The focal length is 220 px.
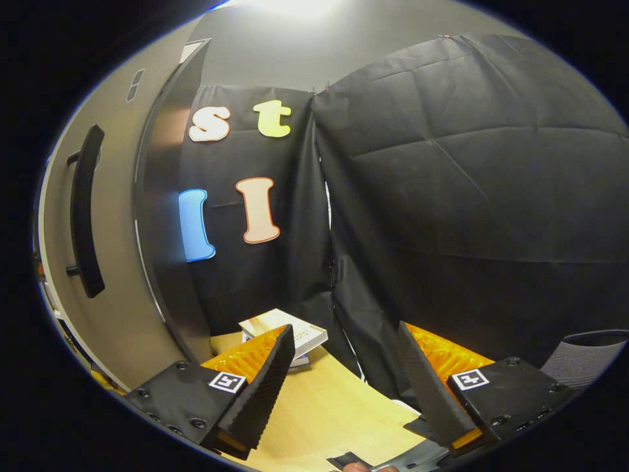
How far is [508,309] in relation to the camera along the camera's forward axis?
12.93 inches

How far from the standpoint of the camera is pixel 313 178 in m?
0.955

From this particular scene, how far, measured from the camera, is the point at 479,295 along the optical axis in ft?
1.336

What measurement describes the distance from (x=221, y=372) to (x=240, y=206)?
0.802 m

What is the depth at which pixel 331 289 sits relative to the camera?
962 millimetres

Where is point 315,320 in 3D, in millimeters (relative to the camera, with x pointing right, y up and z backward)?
(-6, -456, -930)

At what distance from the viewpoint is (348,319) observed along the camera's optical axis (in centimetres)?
88.1

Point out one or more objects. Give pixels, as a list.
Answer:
- table [323, 406]

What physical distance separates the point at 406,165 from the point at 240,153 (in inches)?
25.97

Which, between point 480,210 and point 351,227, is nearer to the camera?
point 480,210

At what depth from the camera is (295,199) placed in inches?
37.34

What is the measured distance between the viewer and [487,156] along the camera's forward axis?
0.336 metres

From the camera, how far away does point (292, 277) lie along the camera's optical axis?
93.5 centimetres

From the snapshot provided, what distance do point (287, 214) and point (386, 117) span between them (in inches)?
24.26

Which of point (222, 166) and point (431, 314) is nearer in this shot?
point (431, 314)

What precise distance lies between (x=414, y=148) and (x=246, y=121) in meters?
0.740

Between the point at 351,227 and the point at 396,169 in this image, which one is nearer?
the point at 396,169

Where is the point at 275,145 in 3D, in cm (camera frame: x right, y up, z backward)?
(-19.3, 47.1, -87.9)
